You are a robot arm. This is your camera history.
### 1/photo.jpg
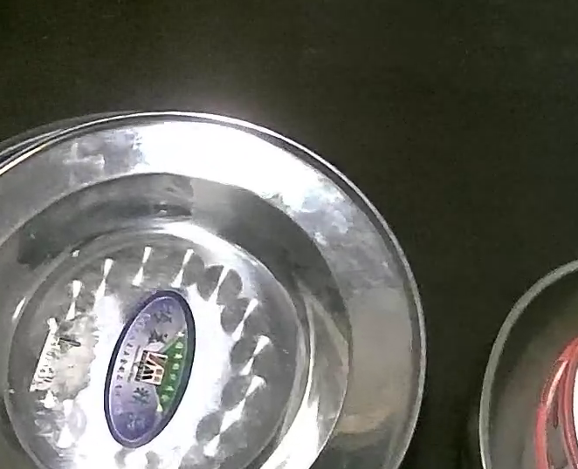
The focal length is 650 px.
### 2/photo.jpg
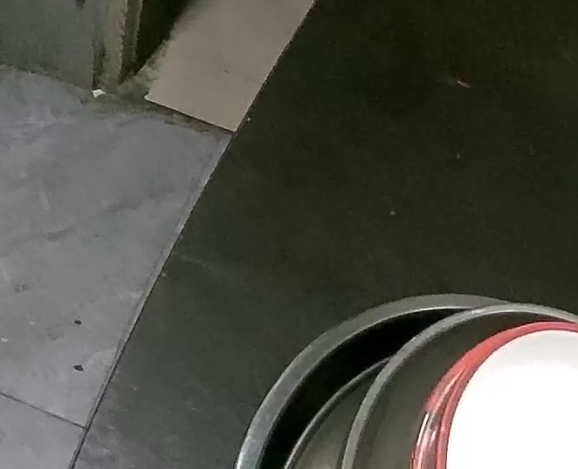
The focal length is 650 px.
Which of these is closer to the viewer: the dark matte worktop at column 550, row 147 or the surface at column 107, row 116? the dark matte worktop at column 550, row 147
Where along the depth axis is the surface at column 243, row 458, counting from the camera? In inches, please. approx. 6.5 inches
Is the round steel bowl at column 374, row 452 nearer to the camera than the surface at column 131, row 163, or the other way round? the round steel bowl at column 374, row 452
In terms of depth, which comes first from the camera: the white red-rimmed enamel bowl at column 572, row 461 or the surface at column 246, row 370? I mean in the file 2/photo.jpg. the white red-rimmed enamel bowl at column 572, row 461
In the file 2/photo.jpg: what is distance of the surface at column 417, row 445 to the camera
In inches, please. approx. 5.4 inches
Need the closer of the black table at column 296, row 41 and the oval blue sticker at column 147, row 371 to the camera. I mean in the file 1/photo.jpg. the oval blue sticker
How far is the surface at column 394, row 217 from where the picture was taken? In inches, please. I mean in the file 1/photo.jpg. approx. 9.7 inches
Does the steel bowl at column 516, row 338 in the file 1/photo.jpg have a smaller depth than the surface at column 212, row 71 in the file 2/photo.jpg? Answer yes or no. yes
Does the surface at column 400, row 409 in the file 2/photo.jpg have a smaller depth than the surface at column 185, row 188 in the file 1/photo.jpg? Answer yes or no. yes
